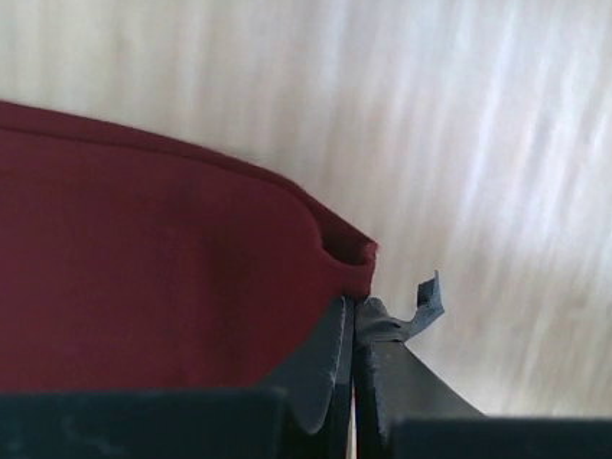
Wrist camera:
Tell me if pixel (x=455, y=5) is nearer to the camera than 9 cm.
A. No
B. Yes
A. No
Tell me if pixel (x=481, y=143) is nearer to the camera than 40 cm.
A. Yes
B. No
A. Yes
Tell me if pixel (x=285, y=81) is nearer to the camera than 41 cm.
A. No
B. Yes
B. Yes
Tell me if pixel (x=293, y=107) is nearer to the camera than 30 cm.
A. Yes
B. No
A. Yes
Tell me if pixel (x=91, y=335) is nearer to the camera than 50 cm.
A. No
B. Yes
B. Yes
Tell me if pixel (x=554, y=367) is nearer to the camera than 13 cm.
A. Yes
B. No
B. No
